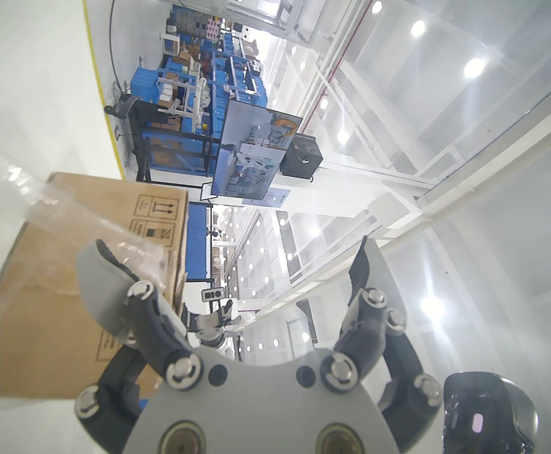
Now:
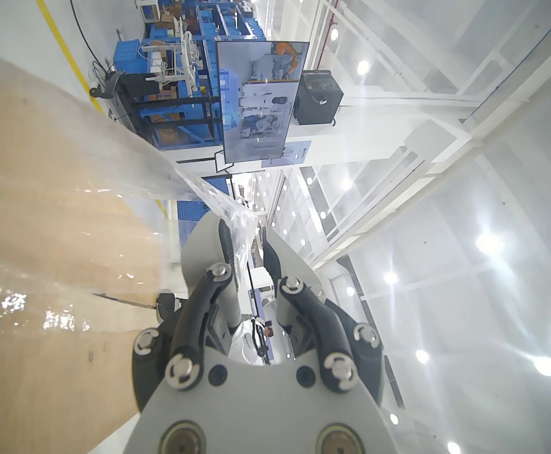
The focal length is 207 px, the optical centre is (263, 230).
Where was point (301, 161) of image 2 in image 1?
[279, 206]
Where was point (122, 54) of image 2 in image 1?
[139, 80]
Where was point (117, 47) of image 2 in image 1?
[136, 72]
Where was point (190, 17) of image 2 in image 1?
[204, 60]
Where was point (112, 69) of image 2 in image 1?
[129, 91]
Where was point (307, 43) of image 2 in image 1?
[301, 118]
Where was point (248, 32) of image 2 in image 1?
[253, 88]
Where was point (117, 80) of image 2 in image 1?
[132, 104]
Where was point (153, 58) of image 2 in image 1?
[164, 87]
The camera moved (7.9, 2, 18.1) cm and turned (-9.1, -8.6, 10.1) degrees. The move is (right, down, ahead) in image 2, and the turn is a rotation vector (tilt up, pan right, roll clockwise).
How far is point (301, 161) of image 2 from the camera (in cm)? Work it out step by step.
Same point in image 1: (279, 206)
Lens distortion: small
Without the rotation = (279, 206) rotated by (9.1, 8.6, -10.1) degrees = (304, 165)
Disparity in y = 165 − 161 = 4 px, too small to triangulate
Depth ≈ 367.0 cm
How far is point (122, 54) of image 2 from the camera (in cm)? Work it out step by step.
Same point in image 1: (139, 80)
Lens distortion: too large to triangulate
Depth ≈ 202.3 cm
